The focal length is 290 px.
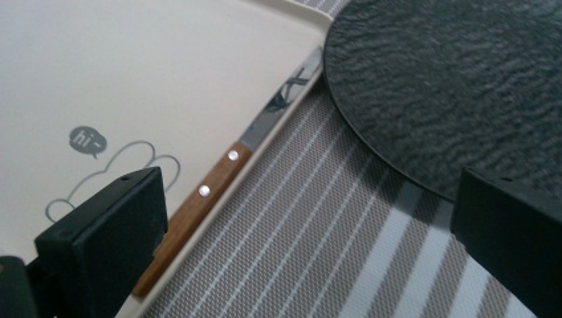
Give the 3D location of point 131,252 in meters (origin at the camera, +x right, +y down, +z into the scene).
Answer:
(-0.037, 0.023, 0.071)

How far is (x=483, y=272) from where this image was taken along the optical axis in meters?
0.152

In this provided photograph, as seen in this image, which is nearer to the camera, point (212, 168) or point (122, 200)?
point (122, 200)

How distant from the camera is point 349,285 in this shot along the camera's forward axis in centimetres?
15.1

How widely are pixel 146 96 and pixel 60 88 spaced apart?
0.238 ft

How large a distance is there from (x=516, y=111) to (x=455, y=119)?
41mm

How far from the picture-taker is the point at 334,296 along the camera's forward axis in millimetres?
149

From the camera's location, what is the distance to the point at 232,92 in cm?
21.3

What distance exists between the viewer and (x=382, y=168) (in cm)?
18.1

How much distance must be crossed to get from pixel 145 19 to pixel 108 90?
0.081 metres

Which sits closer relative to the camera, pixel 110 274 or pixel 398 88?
pixel 110 274

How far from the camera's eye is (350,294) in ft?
0.490

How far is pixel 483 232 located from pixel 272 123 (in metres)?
0.137

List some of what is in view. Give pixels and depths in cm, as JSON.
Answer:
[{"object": "handle", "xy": [192, 202], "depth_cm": 16.3}]

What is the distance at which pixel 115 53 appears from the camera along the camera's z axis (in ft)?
0.776

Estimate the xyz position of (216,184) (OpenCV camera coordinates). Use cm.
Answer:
(-3.7, 1.5, 16.8)

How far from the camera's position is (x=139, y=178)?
79 mm

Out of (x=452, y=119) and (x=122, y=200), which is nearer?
(x=122, y=200)
